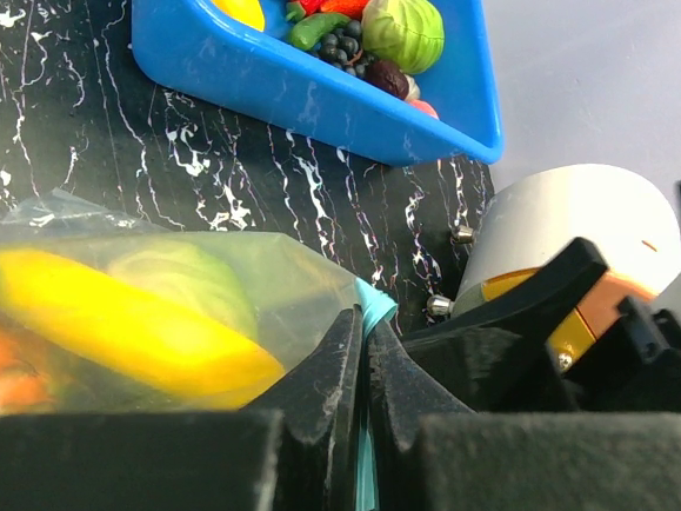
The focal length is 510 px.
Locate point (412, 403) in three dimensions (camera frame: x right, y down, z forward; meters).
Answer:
(0.012, 0.024, 0.082)

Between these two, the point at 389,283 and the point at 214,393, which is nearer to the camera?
the point at 214,393

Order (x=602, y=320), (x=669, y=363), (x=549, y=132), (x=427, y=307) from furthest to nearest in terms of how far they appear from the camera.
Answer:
(x=549, y=132) > (x=427, y=307) > (x=602, y=320) > (x=669, y=363)

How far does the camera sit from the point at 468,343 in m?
0.219

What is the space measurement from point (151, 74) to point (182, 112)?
38mm

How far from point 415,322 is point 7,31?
44.8 centimetres

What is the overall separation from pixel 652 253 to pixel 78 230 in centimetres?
49.2

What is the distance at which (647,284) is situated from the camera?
44.6 cm

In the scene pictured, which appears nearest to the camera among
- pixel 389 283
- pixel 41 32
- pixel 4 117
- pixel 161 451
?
pixel 161 451

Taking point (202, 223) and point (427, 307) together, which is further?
point (427, 307)

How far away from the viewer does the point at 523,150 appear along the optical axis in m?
0.809

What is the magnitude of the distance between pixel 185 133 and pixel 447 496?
429mm

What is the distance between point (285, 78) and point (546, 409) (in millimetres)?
296

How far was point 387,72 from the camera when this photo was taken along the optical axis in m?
0.537

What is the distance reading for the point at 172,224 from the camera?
1.302ft

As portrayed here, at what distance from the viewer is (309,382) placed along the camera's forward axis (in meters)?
0.093

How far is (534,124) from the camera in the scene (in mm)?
793

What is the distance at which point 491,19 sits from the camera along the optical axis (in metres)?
0.826

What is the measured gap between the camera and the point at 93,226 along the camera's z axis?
0.350 meters

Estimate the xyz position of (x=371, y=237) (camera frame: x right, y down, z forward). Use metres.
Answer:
(0.035, -0.020, 0.561)

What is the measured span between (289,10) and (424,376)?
51.0cm

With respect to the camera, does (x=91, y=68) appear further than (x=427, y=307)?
No

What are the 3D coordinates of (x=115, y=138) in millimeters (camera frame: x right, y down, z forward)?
(-163, -86, 381)
